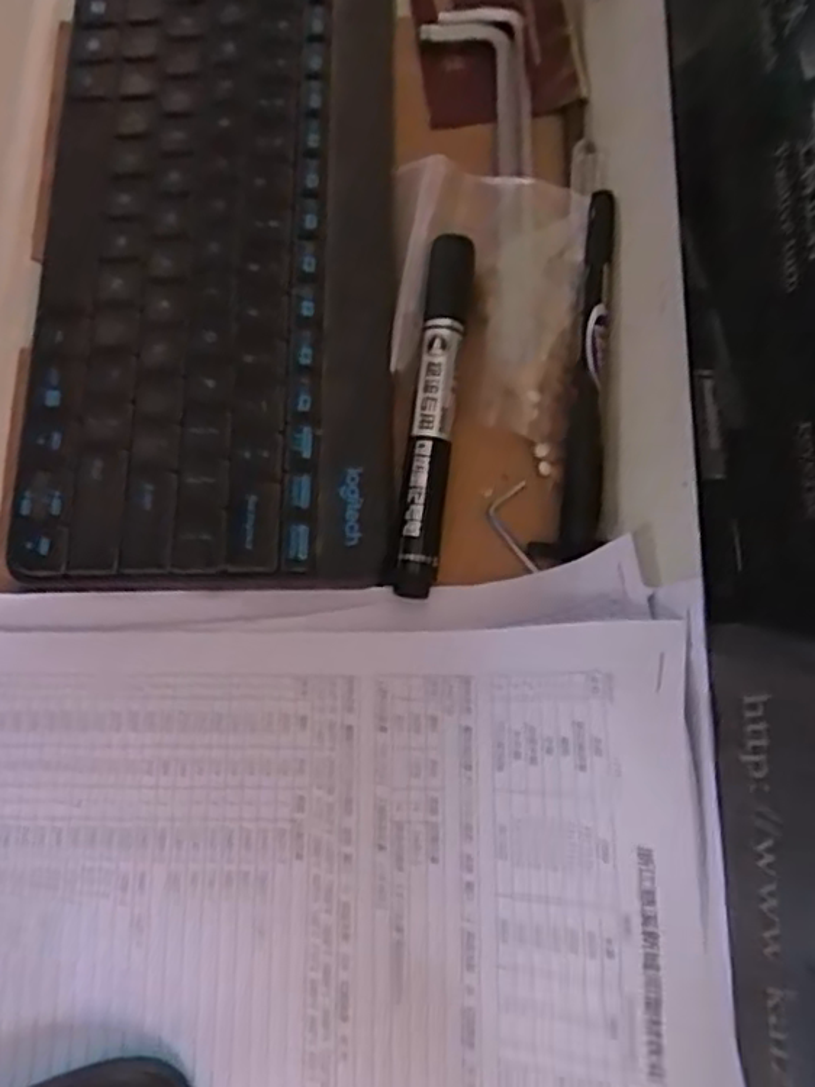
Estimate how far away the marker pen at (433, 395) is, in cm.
32.0
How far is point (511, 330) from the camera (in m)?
0.328
